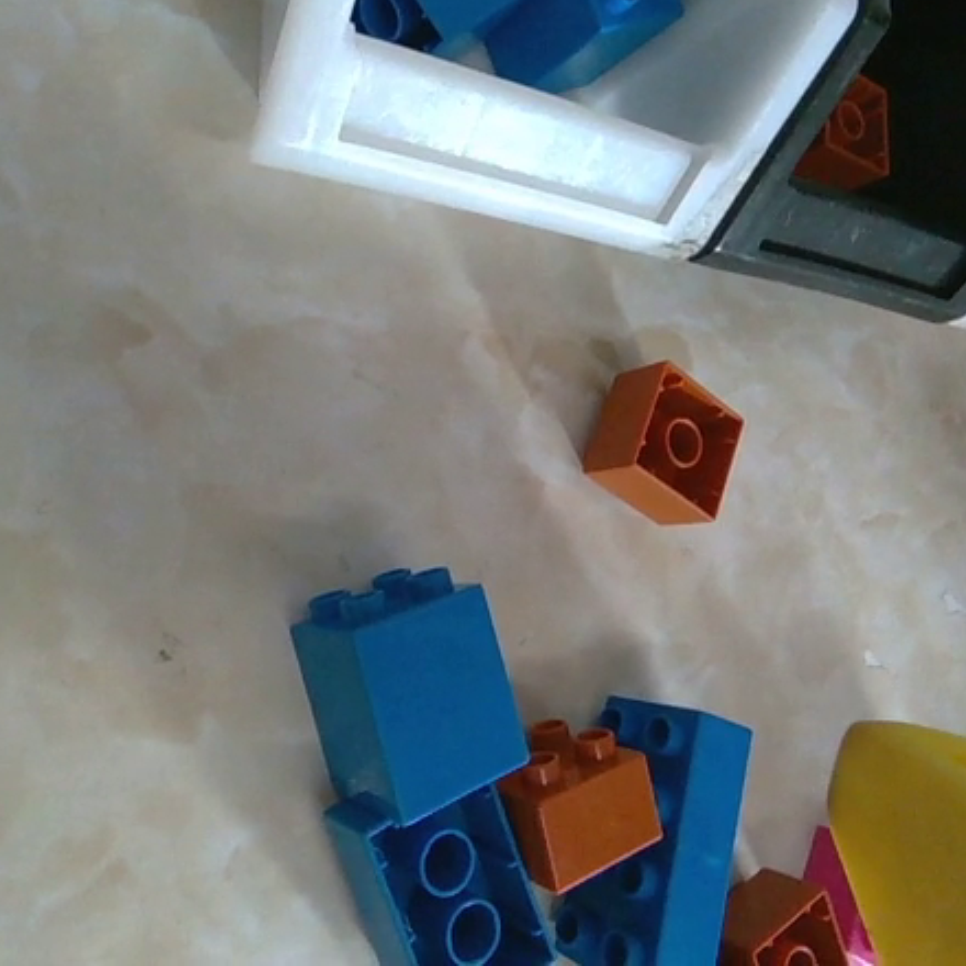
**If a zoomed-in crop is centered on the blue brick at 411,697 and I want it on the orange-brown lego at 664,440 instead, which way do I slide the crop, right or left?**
right

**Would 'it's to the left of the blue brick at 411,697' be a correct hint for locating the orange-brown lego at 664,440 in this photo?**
no

